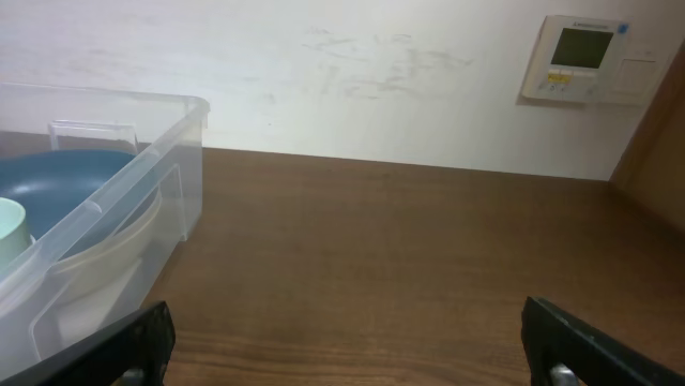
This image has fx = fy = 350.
Query: Has the surface at [119, 68] got more than 47 inches of space between it and the camera? Return a boolean.
Result: False
Query: Need to know if the surface at [150, 355] is further from the camera than the surface at [91, 75]. Return a boolean.
Result: False
Query: What's the extra depth of the surface at [571, 193] beyond the surface at [227, 279]? Round it. Tell me briefly.
Result: Something like 10 inches.
